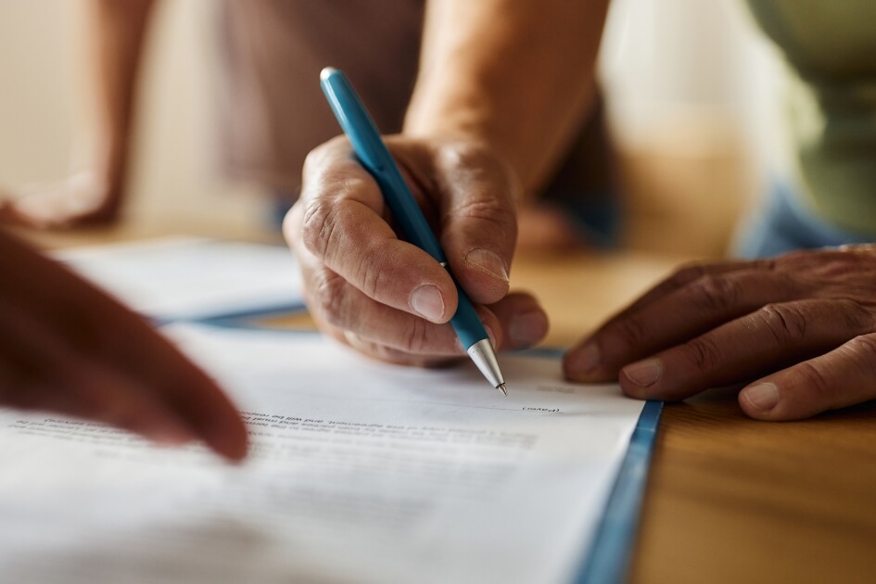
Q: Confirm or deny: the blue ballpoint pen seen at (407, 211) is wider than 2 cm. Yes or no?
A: no
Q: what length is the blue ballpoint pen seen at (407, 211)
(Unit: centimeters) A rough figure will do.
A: around 13 cm
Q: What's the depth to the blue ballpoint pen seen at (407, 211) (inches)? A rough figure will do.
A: around 15 in
